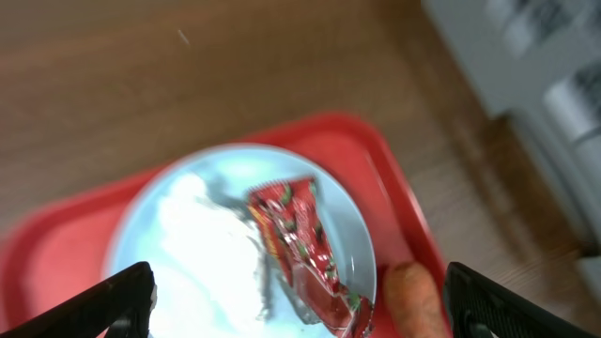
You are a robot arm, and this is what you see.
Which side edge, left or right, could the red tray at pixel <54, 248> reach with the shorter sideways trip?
left
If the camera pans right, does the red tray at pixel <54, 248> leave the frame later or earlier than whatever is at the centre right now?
earlier
